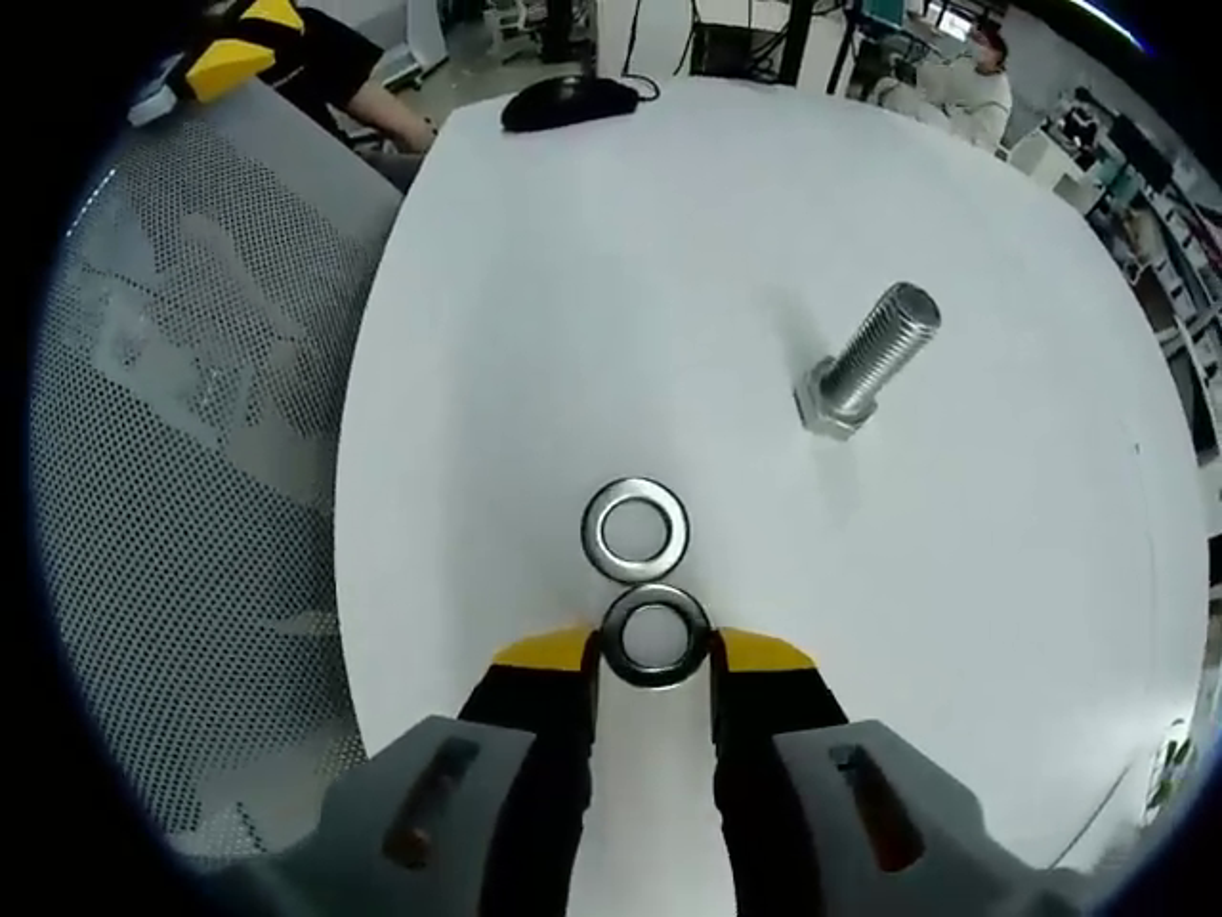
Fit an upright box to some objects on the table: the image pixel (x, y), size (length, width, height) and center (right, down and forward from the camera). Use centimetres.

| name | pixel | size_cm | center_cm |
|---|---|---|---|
| silver metal bolt | [837, 396] | [2.5, 2.3, 6.8] | [8.1, -2.7, 11.3] |

